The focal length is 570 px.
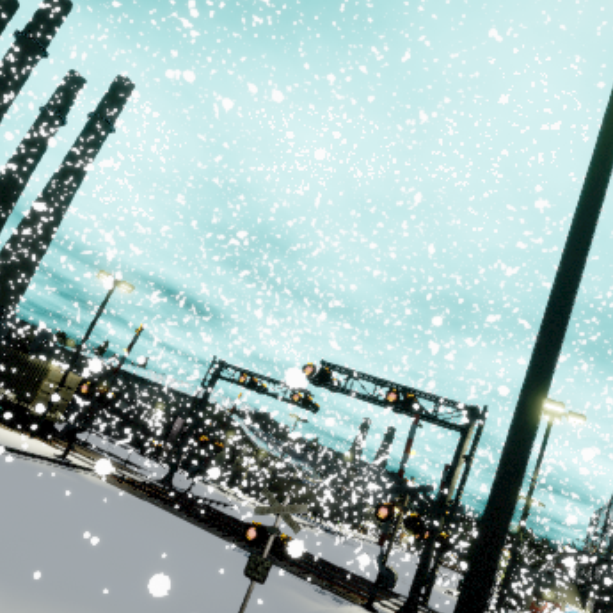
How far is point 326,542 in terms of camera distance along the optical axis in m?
48.0

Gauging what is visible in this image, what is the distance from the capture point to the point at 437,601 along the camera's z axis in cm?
3456

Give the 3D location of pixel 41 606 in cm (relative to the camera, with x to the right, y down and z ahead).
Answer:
(-434, 496, 928)

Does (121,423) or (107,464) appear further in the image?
(121,423)

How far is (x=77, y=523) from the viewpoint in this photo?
16.5 metres

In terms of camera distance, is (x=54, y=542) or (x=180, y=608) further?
(x=54, y=542)

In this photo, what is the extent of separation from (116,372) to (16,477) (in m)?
9.39

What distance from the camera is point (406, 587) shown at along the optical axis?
3822 centimetres

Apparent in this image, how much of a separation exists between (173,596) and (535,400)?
11.9 m

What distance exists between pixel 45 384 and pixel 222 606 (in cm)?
2365

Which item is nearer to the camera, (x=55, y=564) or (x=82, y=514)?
(x=55, y=564)

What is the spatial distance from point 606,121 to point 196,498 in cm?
3794

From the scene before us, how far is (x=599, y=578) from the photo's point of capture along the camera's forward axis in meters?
54.3

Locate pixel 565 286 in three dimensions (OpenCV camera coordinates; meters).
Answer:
(1.95, -0.14, 4.23)

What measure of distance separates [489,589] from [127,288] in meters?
32.4

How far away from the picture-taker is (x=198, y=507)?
105 feet

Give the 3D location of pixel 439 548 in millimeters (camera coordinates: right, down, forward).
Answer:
(5128, 9309, 21363)

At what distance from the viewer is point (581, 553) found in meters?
52.5

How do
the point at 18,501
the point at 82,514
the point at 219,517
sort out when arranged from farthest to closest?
the point at 219,517, the point at 82,514, the point at 18,501

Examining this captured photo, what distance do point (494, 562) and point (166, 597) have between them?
1120 cm

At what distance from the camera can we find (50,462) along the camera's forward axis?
26260mm

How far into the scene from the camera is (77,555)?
43.2ft

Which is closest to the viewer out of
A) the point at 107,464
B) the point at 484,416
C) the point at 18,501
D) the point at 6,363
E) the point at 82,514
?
the point at 107,464
